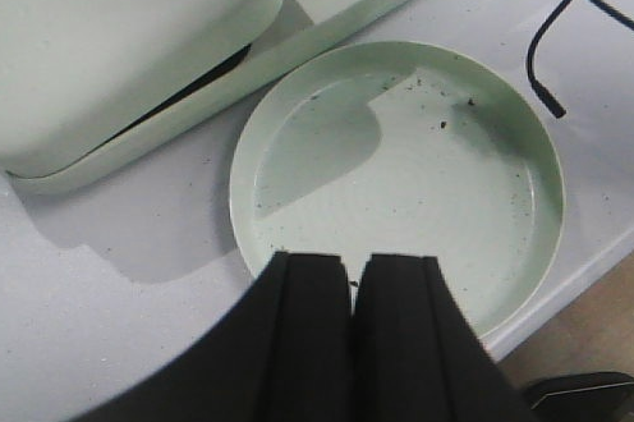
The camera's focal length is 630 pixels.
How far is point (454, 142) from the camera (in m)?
0.372
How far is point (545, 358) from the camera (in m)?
1.051
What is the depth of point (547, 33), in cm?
40.8
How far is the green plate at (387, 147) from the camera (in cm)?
35.0
